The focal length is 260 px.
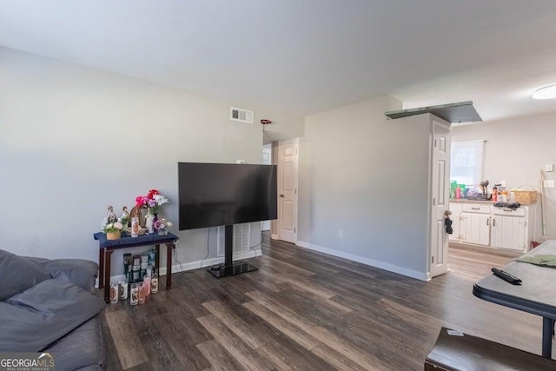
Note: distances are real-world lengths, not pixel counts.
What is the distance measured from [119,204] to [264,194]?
6.31ft

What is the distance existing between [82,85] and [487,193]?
23.0 ft

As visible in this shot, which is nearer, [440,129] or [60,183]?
[60,183]

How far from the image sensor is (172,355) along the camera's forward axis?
198 cm

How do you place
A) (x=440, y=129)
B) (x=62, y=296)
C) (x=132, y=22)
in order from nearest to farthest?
(x=62, y=296)
(x=132, y=22)
(x=440, y=129)

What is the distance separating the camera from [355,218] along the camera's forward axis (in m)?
4.39

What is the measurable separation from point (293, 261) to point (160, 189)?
7.74 ft

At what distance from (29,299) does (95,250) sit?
1.79 m

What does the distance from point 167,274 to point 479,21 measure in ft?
13.1

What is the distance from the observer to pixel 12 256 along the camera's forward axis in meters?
1.75

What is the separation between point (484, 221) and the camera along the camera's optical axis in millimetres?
5066

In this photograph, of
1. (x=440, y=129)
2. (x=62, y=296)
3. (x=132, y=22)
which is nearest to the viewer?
(x=62, y=296)

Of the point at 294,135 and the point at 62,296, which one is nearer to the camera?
the point at 62,296

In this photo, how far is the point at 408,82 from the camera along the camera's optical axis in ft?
11.3

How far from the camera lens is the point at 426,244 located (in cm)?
355

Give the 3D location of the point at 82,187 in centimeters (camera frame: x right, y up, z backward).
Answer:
(-229, -2, -306)

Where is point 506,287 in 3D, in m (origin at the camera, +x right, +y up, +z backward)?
(1.06, -0.47, -1.22)

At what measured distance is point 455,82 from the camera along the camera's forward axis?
3.42 m

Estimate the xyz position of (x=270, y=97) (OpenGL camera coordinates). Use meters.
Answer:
(-0.12, 1.38, -4.12)

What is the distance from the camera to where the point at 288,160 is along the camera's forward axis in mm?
5680

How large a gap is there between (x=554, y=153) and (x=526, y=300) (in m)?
5.37

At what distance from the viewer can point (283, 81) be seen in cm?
345
